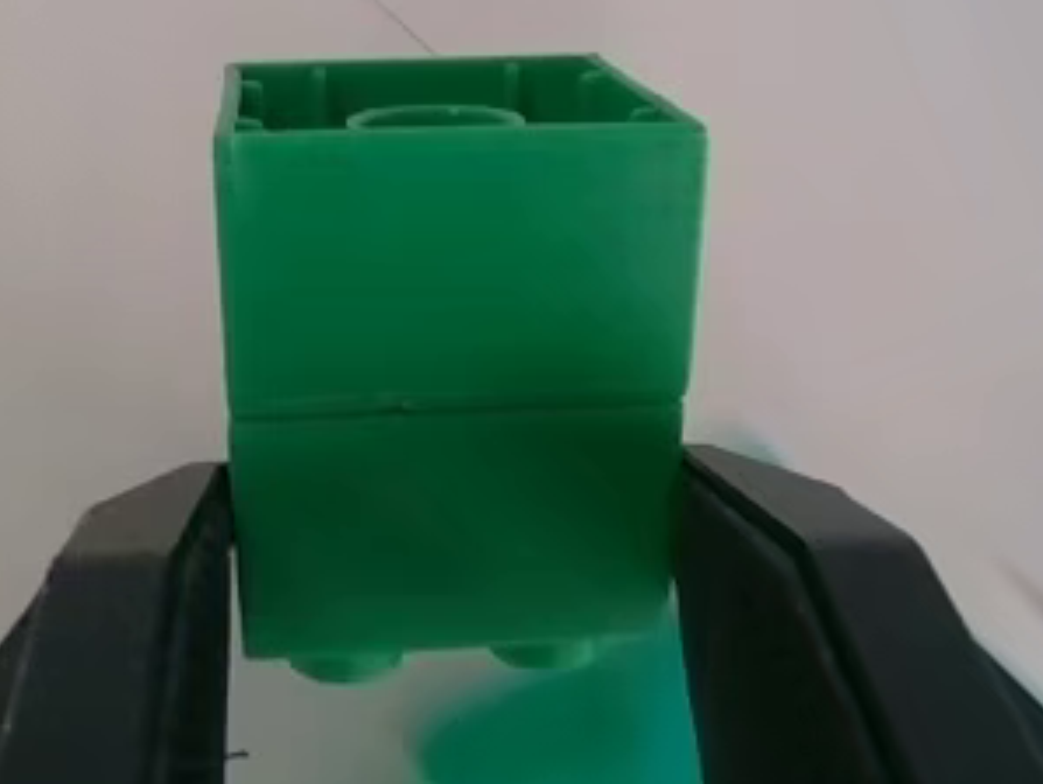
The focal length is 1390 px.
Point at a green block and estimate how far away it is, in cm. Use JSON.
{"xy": [460, 239], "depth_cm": 9.1}
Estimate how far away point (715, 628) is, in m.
0.088
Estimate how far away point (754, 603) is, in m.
0.079
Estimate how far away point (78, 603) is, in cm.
7.4
